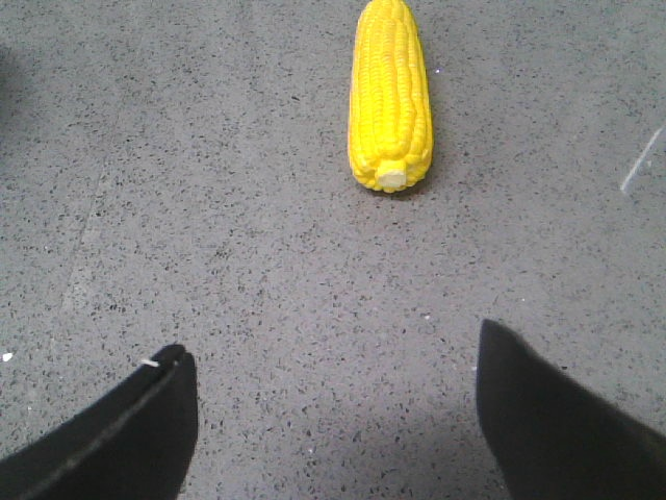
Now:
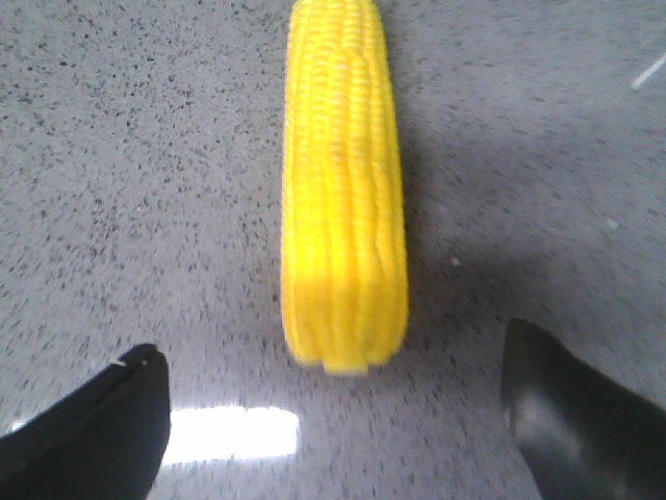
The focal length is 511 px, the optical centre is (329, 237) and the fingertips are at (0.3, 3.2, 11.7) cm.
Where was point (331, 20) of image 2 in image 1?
[384, 8]
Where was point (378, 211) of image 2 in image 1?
[413, 84]
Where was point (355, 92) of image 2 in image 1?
[398, 34]
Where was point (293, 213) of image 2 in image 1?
[359, 90]
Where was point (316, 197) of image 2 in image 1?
[374, 77]
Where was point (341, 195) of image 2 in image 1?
[389, 73]
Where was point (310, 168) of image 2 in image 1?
[370, 66]
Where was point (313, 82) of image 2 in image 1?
[373, 32]
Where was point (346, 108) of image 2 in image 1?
[393, 39]
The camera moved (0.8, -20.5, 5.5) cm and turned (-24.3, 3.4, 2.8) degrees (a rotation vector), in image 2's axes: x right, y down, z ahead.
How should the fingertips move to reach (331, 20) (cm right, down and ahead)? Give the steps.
Same point in image 1: (384, 8)
Lens distortion: small
Without the rotation = (384, 8) rotated by (24.3, -3.4, -2.8) degrees = (346, -340)
Shift in y = -340 − 20 = -360 px
Pixels from centre = -340 − 237 = -577 px
Depth = (focal length × move down − pixels from centre × move ahead) / shift = (511 × (-20.5) − (-577) × 5.5) / (-360) = (-10475.5 − (-3173.5)) / (-360) = -7302 / (-360) = 20.3 cm
Right of the camera = (x − centre x) × depth / focal length = (331 − 329) × 20.3 / 511 = 0.1 cm
Down from the camera = (y − centre y) × depth / focal length = (20 − 237) × 20.3 / 511 = -8.6 cm
Offset = (right, down, depth) − fingertips = (0.1, -8.6, 20.3) − (0.3, 3.2, 11.7) = (-0.2, -11.8, 8.6) cm
Between the fingers? no
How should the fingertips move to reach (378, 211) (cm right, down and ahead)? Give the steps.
Same point in image 1: (413, 84)
Lens distortion: small
Without the rotation = (413, 84) rotated by (24.3, -3.4, -2.8) degrees = (384, -208)
Shift in y = -208 − 211 = -419 px
Pixels from centre = -208 − 237 = -445 px
Depth = (focal length × move down − pixels from centre × move ahead) / shift = (511 × (-20.5) − (-445) × 5.5) / (-419) = (-10475.5 − (-2447.5)) / (-419) = -8028 / (-419) = 19.2 cm
Right of the camera = (x − centre x) × depth / focal length = (378 − 329) × 19.2 / 511 = 1.8 cm
Down from the camera = (y − centre y) × depth / focal length = (211 − 237) × 19.2 / 511 = -1.0 cm
Offset = (right, down, depth) − fingertips = (1.8, -1.0, 19.2) − (0.3, 3.2, 11.7) = (1.5, -4.2, 7.5) cm
Between the fingers? no
